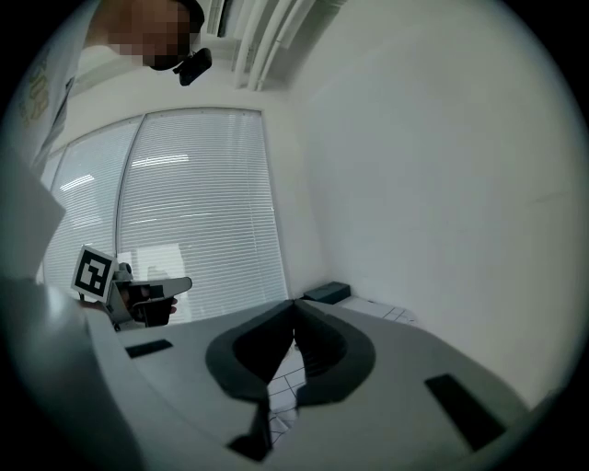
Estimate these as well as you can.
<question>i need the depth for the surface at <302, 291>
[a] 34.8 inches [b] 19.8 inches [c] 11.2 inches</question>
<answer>[a] 34.8 inches</answer>
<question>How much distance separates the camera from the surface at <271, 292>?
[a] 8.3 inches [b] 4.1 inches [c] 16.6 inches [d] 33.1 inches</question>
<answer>[d] 33.1 inches</answer>
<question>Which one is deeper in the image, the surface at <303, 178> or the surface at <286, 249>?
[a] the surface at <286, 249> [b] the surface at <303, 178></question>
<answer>[b] the surface at <303, 178></answer>
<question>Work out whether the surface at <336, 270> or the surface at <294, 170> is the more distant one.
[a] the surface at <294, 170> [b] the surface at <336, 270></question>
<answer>[a] the surface at <294, 170></answer>
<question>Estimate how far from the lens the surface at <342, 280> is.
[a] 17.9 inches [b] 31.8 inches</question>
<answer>[b] 31.8 inches</answer>
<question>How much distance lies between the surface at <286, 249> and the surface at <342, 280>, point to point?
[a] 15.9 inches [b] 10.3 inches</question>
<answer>[a] 15.9 inches</answer>
